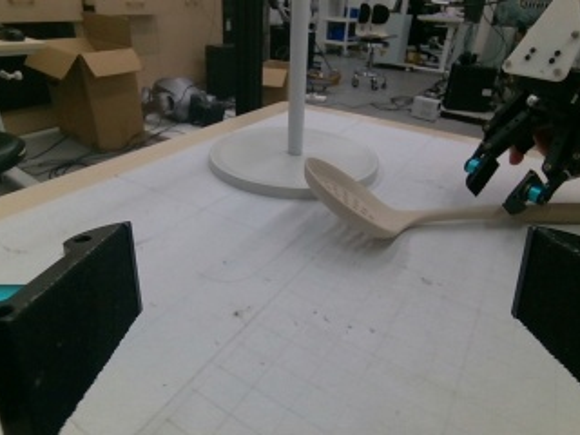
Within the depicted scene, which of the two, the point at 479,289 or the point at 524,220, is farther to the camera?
the point at 524,220

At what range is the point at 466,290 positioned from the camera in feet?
0.97

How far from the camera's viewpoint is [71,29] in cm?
226.3

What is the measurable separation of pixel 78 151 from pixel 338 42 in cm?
290.8

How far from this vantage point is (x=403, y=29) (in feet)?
12.65

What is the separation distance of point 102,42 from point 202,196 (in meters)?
2.26

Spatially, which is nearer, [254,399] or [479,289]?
[254,399]

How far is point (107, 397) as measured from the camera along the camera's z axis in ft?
0.67

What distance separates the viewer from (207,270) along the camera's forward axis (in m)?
0.30

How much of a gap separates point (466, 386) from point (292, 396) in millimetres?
99

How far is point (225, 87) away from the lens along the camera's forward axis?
290.8 cm

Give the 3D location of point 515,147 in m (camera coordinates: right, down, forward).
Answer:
(0.235, -0.073, 0.410)

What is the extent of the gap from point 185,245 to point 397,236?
0.615ft

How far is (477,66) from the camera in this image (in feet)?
9.29

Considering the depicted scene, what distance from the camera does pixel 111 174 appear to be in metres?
0.44

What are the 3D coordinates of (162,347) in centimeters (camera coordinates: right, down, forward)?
(-7.7, 7.8, 23.4)

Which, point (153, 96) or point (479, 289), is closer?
point (479, 289)

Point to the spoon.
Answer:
[374,212]
